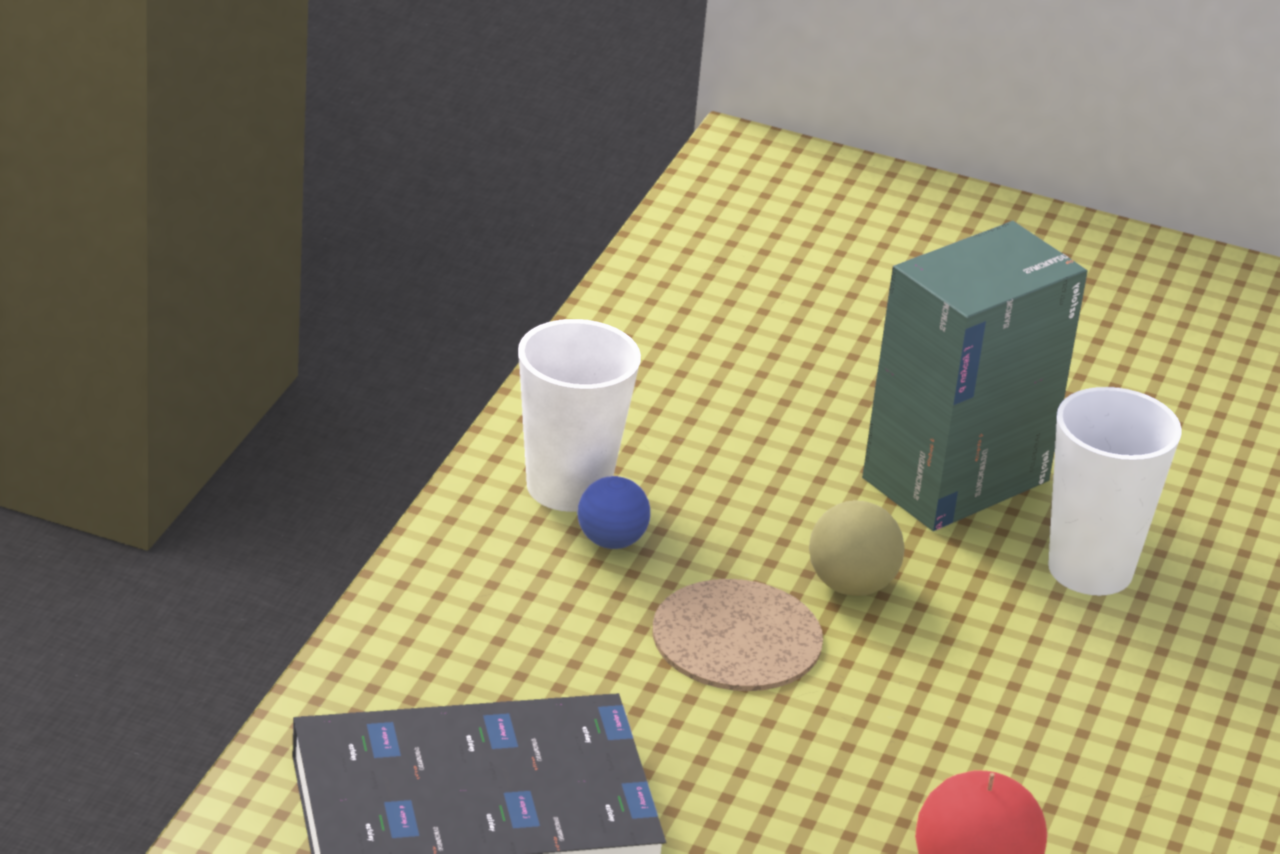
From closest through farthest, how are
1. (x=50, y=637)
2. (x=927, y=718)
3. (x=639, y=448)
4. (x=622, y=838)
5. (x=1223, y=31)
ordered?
(x=622, y=838), (x=927, y=718), (x=639, y=448), (x=1223, y=31), (x=50, y=637)

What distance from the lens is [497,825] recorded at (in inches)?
69.97

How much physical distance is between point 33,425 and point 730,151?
1077 millimetres

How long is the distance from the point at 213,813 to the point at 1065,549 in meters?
0.533

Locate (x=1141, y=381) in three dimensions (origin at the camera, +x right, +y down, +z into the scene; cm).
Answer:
(32.3, -2.9, 221.7)

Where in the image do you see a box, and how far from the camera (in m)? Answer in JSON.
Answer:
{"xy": [972, 373], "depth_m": 2.007}

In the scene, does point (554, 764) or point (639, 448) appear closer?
point (554, 764)

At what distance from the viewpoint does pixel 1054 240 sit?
92.58 inches

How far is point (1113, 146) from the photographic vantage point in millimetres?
2359

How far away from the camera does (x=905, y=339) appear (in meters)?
2.028

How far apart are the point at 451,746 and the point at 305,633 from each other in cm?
140.7

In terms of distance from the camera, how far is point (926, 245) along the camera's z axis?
2333 mm

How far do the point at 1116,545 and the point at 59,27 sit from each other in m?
1.338

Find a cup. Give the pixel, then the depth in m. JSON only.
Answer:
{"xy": [1107, 485], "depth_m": 1.971}

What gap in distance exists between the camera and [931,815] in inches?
70.10

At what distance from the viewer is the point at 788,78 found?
95.41 inches

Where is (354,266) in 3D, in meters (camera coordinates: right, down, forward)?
(-0.310, -0.174, 3.740)

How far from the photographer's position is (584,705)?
186.2 centimetres

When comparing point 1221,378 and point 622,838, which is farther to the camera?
point 1221,378
